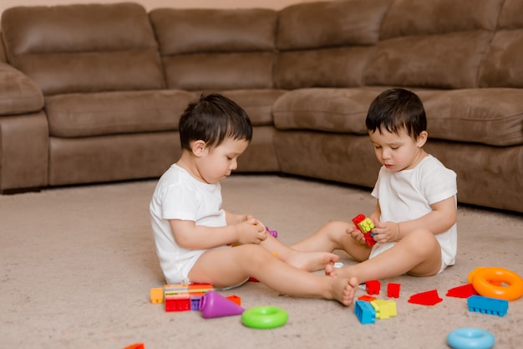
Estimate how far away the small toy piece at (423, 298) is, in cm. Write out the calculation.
Endpoints: (408, 302), (439, 295)
True size: about 8.1 cm
Size in pixels = sqrt((439 - 408)^2 + (302 - 295)^2) = 32 px
Focal length: about 670 px
Depth = focal length * true size / size in pixels = 670 * 8.1 / 32 = 169.6 cm
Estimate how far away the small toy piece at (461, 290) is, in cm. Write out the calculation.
Endpoints: (446, 296), (474, 288)
True size: about 7.8 cm
Size in pixels = sqrt((474 - 446)^2 + (296 - 288)^2) = 29 px
Depth = focal length * true size / size in pixels = 670 * 7.8 / 29 = 180.2 cm
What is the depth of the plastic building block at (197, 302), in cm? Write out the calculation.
Endpoints: (197, 293), (197, 310)
True size: about 4.5 cm
Size in pixels = 310 - 293 = 17 px
Depth = focal length * true size / size in pixels = 670 * 4.5 / 17 = 177.4 cm
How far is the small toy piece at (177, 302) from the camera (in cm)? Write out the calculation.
Endpoints: (164, 303), (190, 302)
True size: about 6.6 cm
Size in pixels = sqrt((190 - 164)^2 + (303 - 302)^2) = 26 px
Depth = focal length * true size / size in pixels = 670 * 6.6 / 26 = 170.1 cm
